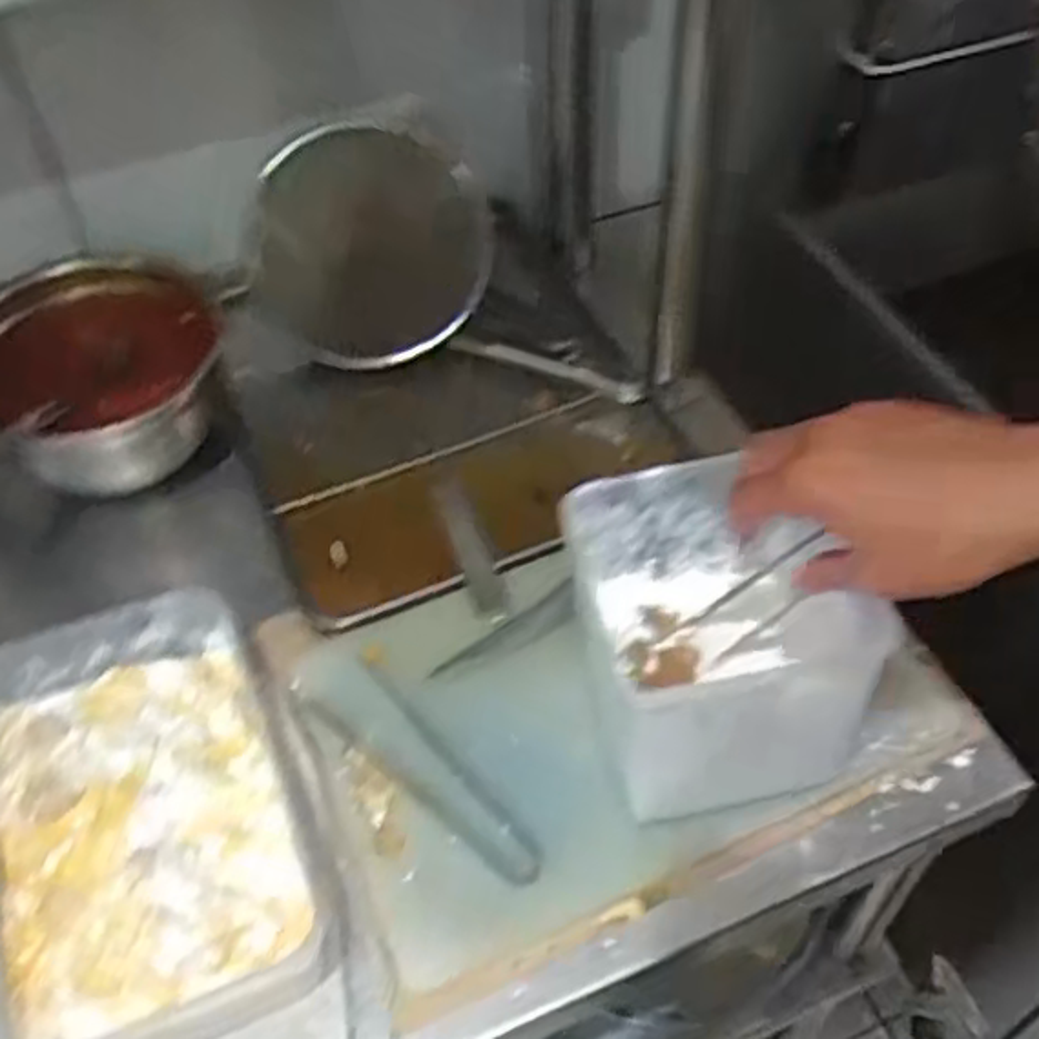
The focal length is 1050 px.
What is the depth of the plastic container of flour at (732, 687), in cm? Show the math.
Edges: (702, 458), (774, 796)
Real size: about 18.9 cm
Apparent size = sqrt((774 - 702)^2 + (796 - 458)^2) = 346 px
Distance = focal length * real size / apparent size = 1050 * 18.9 / 346 = 57.4 cm
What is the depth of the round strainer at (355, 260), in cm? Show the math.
Edges: (370, 119), (370, 372)
Real size: about 20.0 cm
Apparent size = 372 - 119 = 253 px
Distance = focal length * real size / apparent size = 1050 * 20.0 / 253 = 83.0 cm
